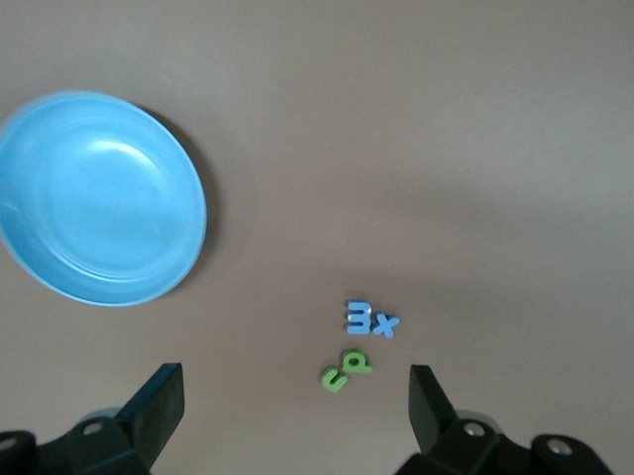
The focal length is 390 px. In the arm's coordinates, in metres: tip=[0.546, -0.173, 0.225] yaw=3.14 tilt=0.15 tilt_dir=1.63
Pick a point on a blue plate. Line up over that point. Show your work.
Blue plate: at (104, 213)
Going straight down, the gripper lands at: (307, 248)
Gap right in the picture ≈ -0.198 m
Gap up in the picture ≈ 0.043 m
Picture right, in the arm's axes = (cos(yaw), sin(yaw)) = (cos(3.14), sin(3.14)) = (-1.000, 0.002)
Picture up, in the arm's axes = (-sin(yaw), cos(yaw)) = (-0.002, -1.000)
Move = gap right × picture right + gap up × picture up = -0.198 × (-1.000, 0.002) + 0.043 × (-0.002, -1.000) = (0.198, -0.043) m
Target = tip + move = (0.546, -0.173) + (0.198, -0.043) = (0.744, -0.216) m
Distance to move = √(0.198² + (-0.043)²) = 0.203 m
Lined up before the move (within 0.02 m)? 0.203 ≥ 0.02, so no
